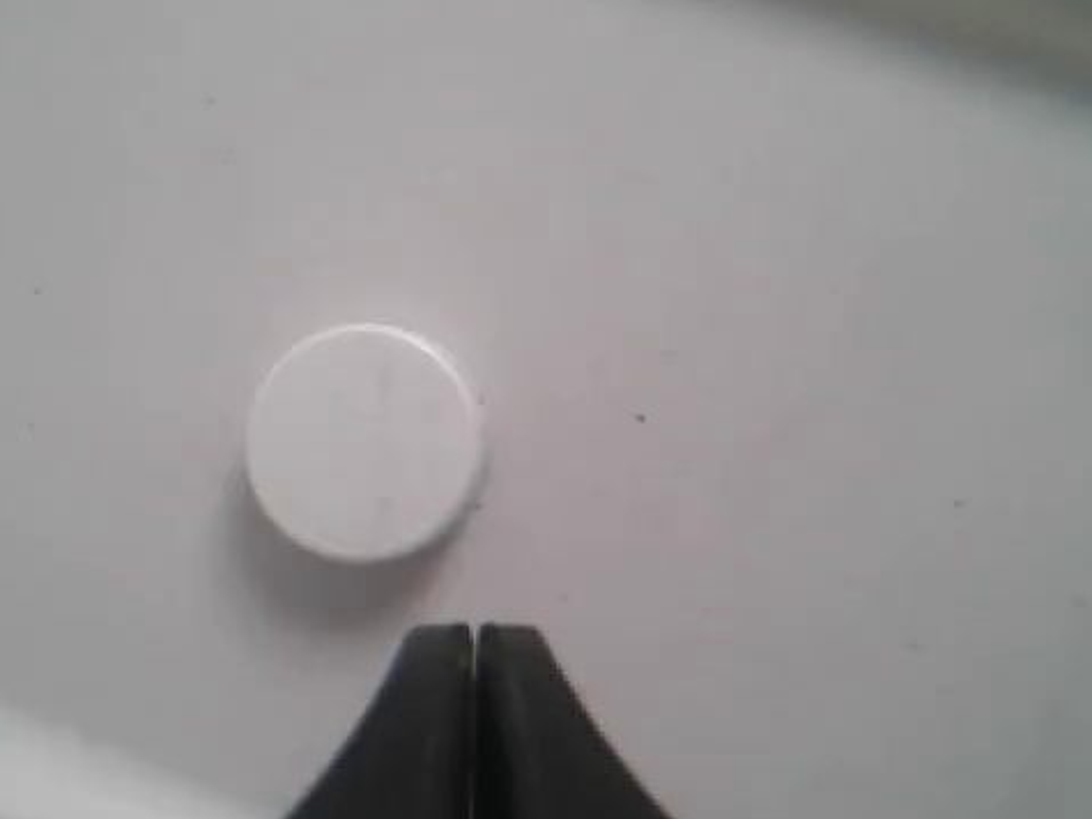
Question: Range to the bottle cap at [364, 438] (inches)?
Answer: 7.8in

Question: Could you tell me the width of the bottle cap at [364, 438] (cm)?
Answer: 4.2cm

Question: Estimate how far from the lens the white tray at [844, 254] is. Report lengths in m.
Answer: 0.193m

